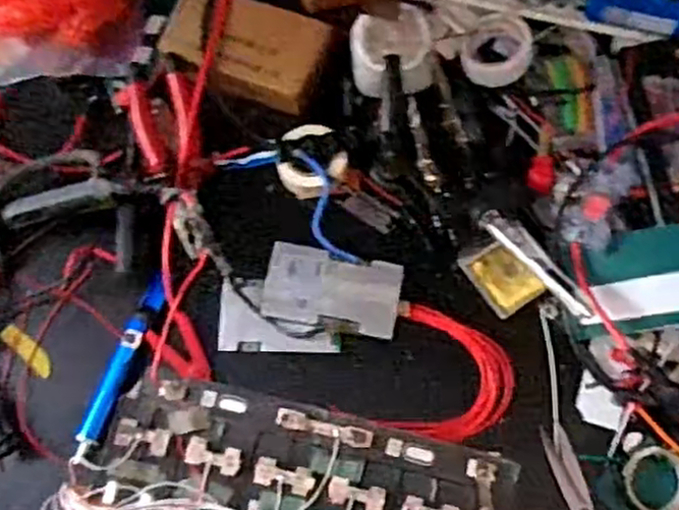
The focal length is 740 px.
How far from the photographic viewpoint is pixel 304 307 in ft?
2.19

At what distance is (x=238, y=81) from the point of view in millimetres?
733

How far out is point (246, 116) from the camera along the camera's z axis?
736 millimetres

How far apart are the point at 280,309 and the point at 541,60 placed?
0.35 meters

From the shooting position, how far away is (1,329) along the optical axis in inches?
27.46

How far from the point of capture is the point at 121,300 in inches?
27.05

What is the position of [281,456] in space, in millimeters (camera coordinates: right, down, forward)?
(-44, 154, 544)

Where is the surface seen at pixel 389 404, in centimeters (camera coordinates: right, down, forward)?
(4.5, 13.8, 65.6)

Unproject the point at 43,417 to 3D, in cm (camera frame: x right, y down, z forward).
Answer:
(-27.0, 15.1, 66.2)

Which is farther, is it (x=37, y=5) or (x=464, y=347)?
(x=37, y=5)

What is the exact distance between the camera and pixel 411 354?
2.169 ft

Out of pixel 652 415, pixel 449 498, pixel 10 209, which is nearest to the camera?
pixel 449 498

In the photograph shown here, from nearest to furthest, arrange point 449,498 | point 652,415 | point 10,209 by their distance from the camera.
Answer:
1. point 449,498
2. point 652,415
3. point 10,209

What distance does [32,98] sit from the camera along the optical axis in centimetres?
76.8

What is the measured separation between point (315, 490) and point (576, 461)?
0.24m

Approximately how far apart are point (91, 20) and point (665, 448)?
0.68 metres

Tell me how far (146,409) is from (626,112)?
50.1 centimetres

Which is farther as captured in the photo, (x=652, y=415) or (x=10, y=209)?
(x=10, y=209)

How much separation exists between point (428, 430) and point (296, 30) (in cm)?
40.4

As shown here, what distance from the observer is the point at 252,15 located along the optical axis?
74.4 cm

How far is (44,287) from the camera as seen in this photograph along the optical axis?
0.71 meters

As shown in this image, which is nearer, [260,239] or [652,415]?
[652,415]

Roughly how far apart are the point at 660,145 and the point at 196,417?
0.47m
